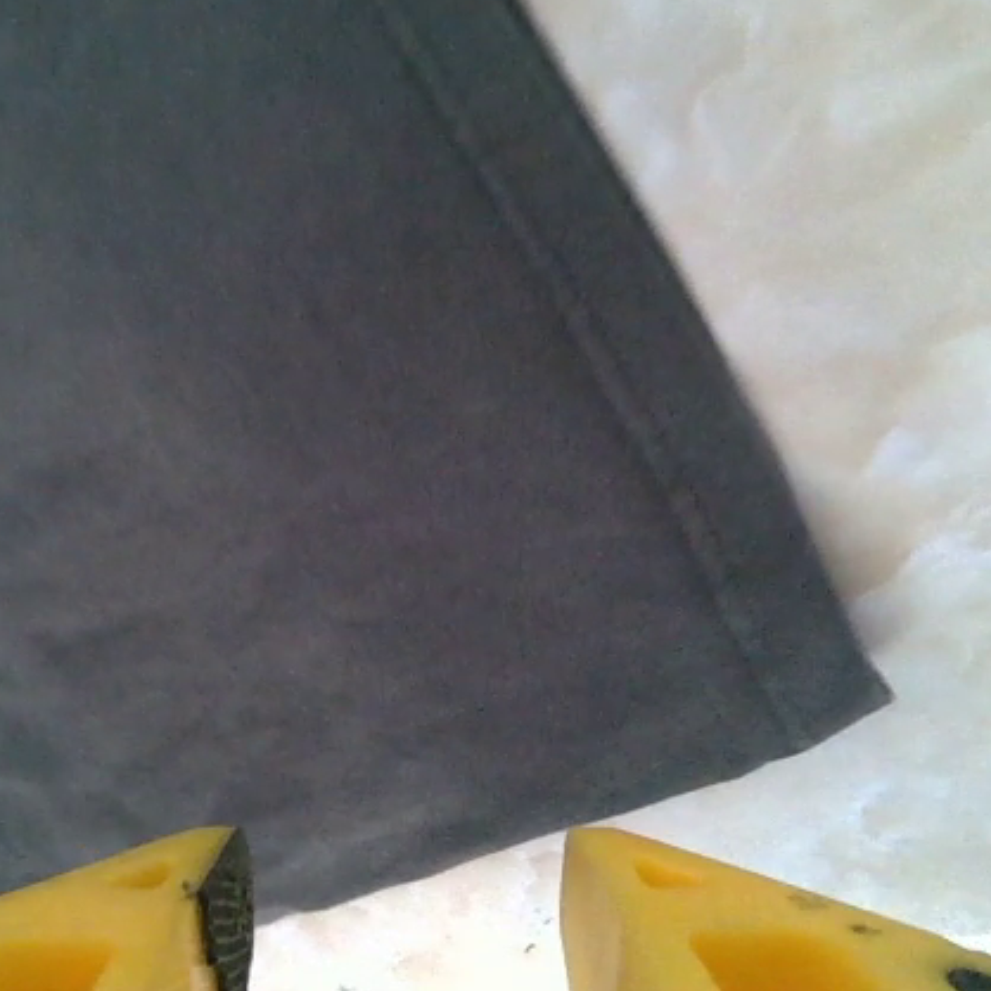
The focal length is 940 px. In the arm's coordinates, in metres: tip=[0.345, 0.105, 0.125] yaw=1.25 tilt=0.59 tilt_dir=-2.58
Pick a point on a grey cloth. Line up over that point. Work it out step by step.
Grey cloth: at (195, 411)
Spot straight below the gripper: (653, 643)
Error right in the image ≈ -0.119 m
Error up in the image ≈ 0.049 m
Image right, in the arm's axes = (cos(yaw), sin(yaw)) = (cos(1.25), sin(1.25)) = (0.315, 0.949)
Image up, in the arm's axes = (-sin(yaw), cos(yaw)) = (-0.949, 0.315)
Move = error right · image right + error up · image up = -0.119 · (0.315, 0.949) + 0.049 · (-0.949, 0.315) = (-0.084, -0.097) m
Target = tip + move = (0.345, 0.105) + (-0.084, -0.097) = (0.261, 0.008) m
Distance to move = √((-0.084)² + (-0.097)²) = 0.128 m
Lined up already (within 0.02 m)? 0.128 ≥ 0.02, so no
